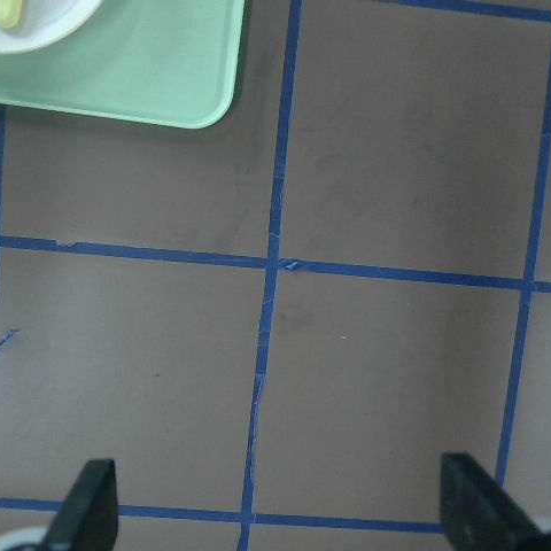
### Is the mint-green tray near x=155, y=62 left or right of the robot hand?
Hmm, left.

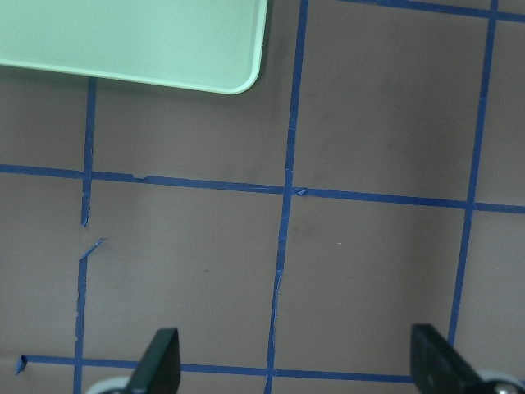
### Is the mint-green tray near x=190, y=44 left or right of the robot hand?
Hmm, left.

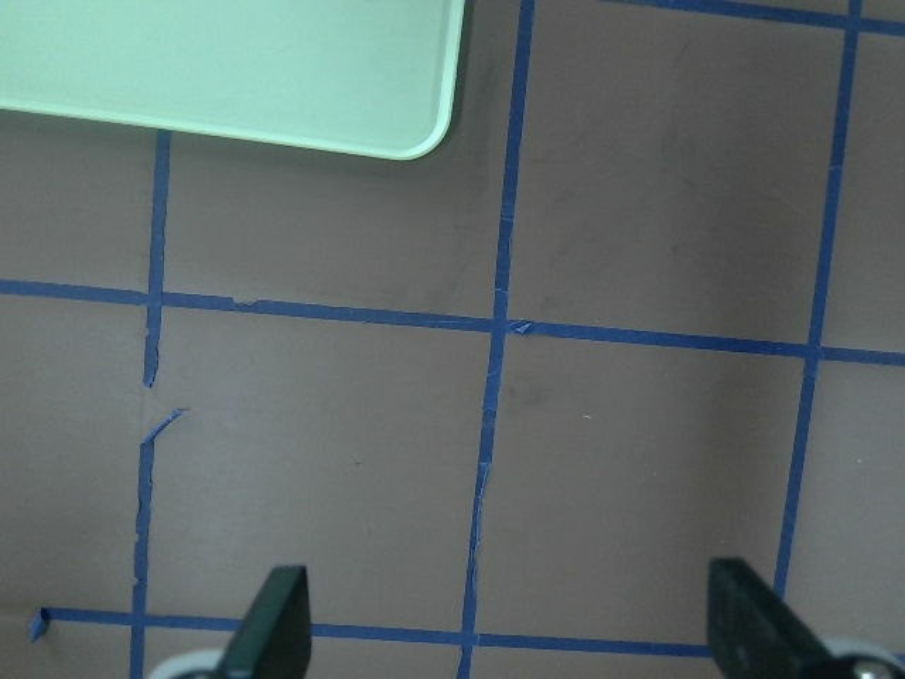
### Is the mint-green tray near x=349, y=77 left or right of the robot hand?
Hmm, left.

